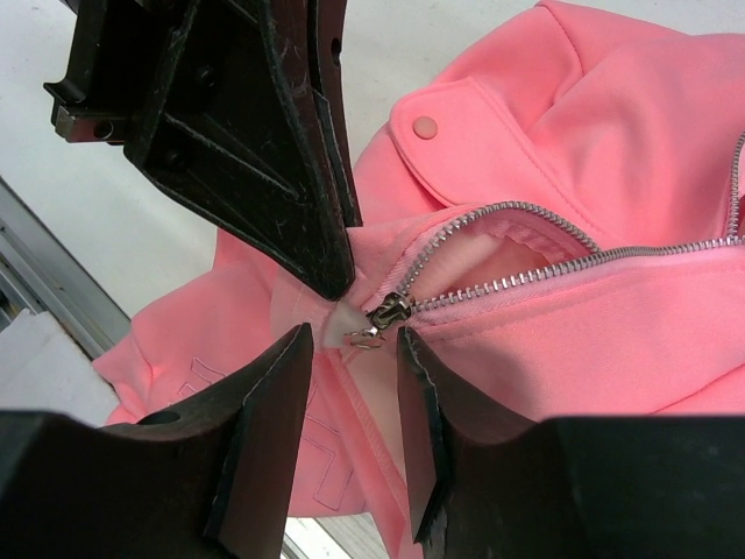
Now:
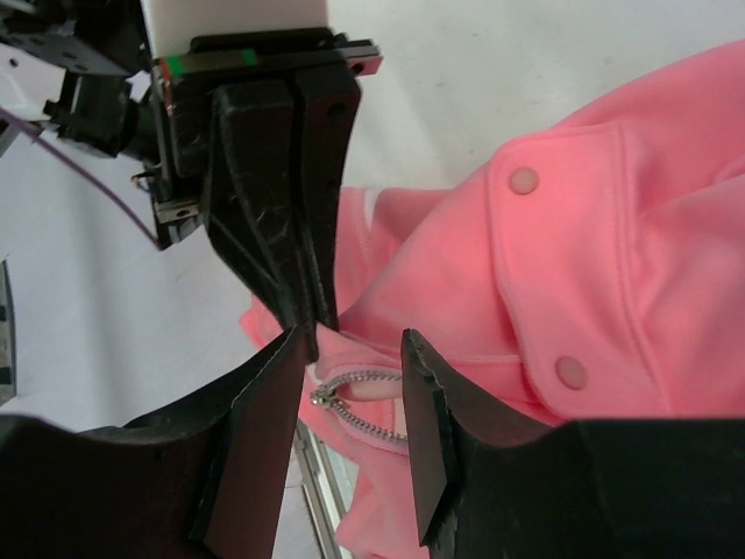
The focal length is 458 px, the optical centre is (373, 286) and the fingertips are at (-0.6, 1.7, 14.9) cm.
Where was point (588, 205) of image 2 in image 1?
[486, 134]
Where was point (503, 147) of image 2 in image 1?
[395, 106]
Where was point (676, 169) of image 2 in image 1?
[523, 106]
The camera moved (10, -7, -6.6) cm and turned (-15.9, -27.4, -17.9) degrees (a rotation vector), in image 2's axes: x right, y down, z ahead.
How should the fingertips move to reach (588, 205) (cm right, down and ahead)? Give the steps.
Match in image 1: (486, 134)
Lens distortion: small
Without the rotation = (486, 134) rotated by (15.9, 27.4, 17.9) degrees = (923, -1)
Shift in x = 923 − 588 = 335 px
Pixels from centre = 923 − 373 = 550 px
Depth = (focal length × move right − pixels from centre × move ahead) / shift = (458 × 10 − 550 × (-6.6)) / 335 = (4580 − (-3630)) / 335 = 8210 / 335 = 24.5 cm
Right of the camera = (x − centre x) × depth / focal length = (588 − 373) × 24.5 / 458 = 11.5 cm
Down from the camera = (y − centre y) × depth / focal length = (205 − 286) × 24.5 / 458 = -4.3 cm
Offset = (right, down, depth) − fingertips = (11.5, -4.3, 24.5) − (-0.6, 1.7, 14.9) = (12.1, -6.0, 9.6) cm
Would the fingertips close on that exact spot? no
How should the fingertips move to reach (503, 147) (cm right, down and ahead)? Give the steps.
Match in image 1: (395, 106)
Lens distortion: small
Without the rotation = (395, 106) rotated by (15.9, 27.4, 17.9) degrees = (776, -59)
Shift in x = 776 − 503 = 273 px
Pixels from centre = 776 − 373 = 403 px
Depth = (focal length × move right − pixels from centre × move ahead) / shift = (458 × 10 − 403 × (-6.6)) / 273 = (4580 − (-2659.8)) / 273 = 7239.8 / 273 = 26.5 cm
Right of the camera = (x − centre x) × depth / focal length = (503 − 373) × 26.5 / 458 = 7.5 cm
Down from the camera = (y − centre y) × depth / focal length = (147 − 286) × 26.5 / 458 = -8.0 cm
Offset = (right, down, depth) − fingertips = (7.5, -8.0, 26.5) − (-0.6, 1.7, 14.9) = (8.1, -9.7, 11.6) cm
Would the fingertips close on that exact spot? no
